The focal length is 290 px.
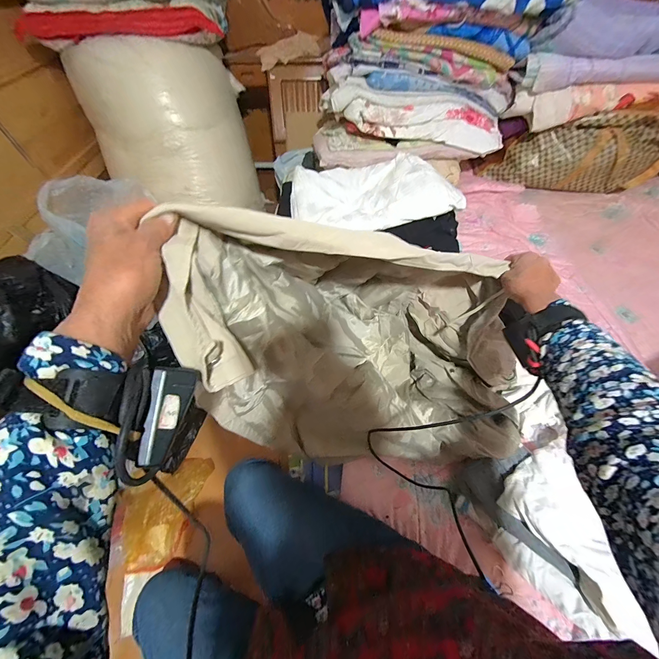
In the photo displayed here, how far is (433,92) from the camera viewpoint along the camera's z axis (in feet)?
3.30

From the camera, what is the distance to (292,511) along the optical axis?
528 millimetres

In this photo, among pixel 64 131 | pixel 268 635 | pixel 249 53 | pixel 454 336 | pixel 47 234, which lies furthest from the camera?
pixel 249 53

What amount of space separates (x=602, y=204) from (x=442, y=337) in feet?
3.87

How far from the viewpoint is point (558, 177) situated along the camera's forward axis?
1168 millimetres

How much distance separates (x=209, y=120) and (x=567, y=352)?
1.47 meters

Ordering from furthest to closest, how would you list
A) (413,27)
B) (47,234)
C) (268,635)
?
(47,234) > (413,27) > (268,635)

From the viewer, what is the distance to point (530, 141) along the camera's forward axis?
1121 millimetres

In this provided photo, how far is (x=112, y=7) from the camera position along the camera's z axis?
98.1cm

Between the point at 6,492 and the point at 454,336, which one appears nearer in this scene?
the point at 6,492

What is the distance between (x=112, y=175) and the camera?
1.30 metres

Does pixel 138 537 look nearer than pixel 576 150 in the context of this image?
Yes

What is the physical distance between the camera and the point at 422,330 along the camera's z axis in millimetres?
670

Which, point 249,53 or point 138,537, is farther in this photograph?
point 249,53

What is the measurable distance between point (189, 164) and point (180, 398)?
134.1 centimetres

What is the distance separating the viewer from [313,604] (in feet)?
1.19

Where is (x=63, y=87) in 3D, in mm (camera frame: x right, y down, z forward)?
(-1086, -990, 1192)

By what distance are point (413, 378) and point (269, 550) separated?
0.45 meters

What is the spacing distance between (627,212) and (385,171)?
0.99 m

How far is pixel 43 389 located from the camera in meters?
0.17

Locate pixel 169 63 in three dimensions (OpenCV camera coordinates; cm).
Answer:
(-58.5, -97.1, 106.6)

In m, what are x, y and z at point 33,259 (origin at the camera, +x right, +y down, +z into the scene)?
(-0.965, -0.229, 0.952)

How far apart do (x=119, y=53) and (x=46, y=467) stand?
4.786ft
